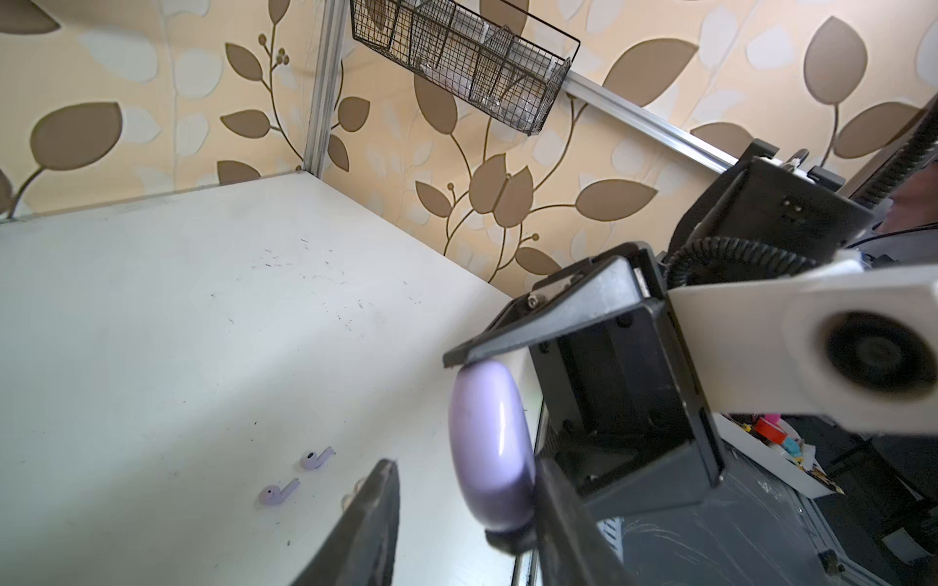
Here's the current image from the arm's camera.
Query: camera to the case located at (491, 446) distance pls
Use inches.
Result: 3.7in.
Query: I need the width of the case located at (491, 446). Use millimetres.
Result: 24mm.
